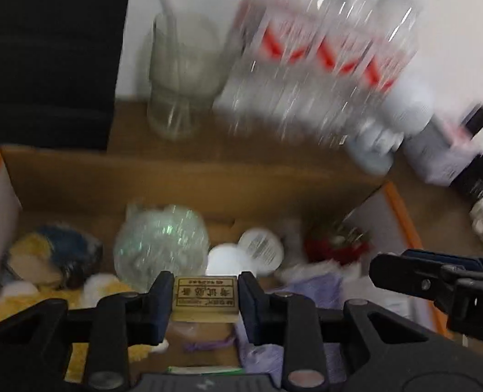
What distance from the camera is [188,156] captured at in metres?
0.336

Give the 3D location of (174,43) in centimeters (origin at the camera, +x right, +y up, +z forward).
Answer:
(-5.5, 13.0, 26.7)

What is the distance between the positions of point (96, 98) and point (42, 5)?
3.36 inches

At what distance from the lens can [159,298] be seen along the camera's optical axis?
10.7 cm

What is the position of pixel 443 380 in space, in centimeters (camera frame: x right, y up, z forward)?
(4.3, -3.7, 5.4)

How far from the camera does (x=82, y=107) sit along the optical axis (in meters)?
0.235

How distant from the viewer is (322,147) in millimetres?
426

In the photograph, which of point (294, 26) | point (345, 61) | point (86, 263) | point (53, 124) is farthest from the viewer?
point (345, 61)

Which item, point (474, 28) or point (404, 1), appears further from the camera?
point (474, 28)

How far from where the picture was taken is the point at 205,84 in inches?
11.91

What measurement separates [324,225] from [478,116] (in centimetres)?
41.9

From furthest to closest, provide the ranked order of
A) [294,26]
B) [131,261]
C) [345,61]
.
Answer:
1. [345,61]
2. [294,26]
3. [131,261]

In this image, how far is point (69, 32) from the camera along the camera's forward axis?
18.1 cm

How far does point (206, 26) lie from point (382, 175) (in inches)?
11.73

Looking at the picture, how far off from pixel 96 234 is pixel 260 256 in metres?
0.132

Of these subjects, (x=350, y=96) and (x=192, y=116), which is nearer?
(x=192, y=116)

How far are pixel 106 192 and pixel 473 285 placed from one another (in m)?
0.232

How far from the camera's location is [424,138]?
0.477m

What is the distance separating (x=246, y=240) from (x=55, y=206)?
0.516 ft

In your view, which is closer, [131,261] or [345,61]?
[131,261]

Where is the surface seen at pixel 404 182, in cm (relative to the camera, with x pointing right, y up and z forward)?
(23.8, 2.0, 45.9)

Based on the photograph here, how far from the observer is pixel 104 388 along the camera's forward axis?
54 mm

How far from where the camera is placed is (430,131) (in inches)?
18.42
